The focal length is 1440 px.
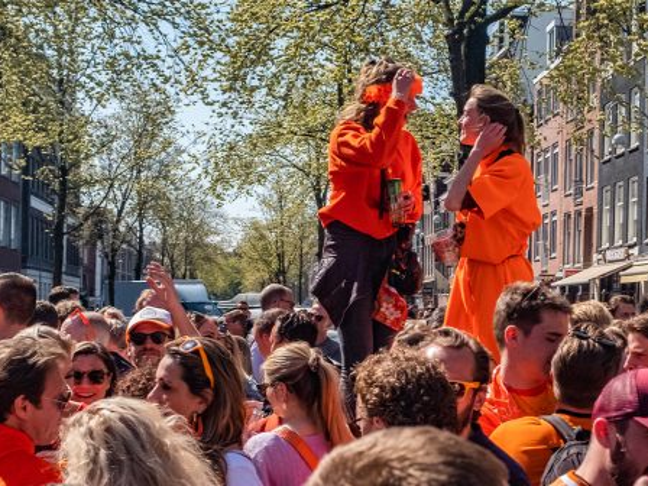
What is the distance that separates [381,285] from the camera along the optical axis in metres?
7.46

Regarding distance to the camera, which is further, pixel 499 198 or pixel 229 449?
pixel 499 198

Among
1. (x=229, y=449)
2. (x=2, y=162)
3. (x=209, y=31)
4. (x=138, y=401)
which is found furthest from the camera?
(x=2, y=162)

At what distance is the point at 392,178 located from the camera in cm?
732

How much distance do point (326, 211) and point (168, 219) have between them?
65042 mm

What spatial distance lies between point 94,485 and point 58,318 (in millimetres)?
6167

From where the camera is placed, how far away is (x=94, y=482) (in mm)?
3762

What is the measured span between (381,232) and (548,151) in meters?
53.3

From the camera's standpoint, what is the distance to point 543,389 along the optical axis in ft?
19.3

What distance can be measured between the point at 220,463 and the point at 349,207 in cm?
247

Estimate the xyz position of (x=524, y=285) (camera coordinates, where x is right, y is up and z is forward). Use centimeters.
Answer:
(83, -18, 595)

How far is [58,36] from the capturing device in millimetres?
23704

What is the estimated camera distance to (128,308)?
46.8 meters

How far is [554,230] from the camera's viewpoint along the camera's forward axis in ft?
194

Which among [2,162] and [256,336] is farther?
[2,162]

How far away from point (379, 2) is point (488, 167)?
13.3 meters

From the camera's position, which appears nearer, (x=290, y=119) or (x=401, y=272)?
(x=401, y=272)

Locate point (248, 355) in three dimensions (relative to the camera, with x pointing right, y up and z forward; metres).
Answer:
(-0.57, -0.84, 10.82)

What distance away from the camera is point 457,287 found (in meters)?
7.52

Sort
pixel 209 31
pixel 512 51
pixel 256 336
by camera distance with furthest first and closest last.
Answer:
pixel 512 51 > pixel 209 31 > pixel 256 336

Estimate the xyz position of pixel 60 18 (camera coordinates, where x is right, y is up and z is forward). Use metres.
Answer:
(-4.30, 3.66, 23.61)

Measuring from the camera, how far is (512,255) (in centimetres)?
747

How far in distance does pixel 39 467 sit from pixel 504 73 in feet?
69.8
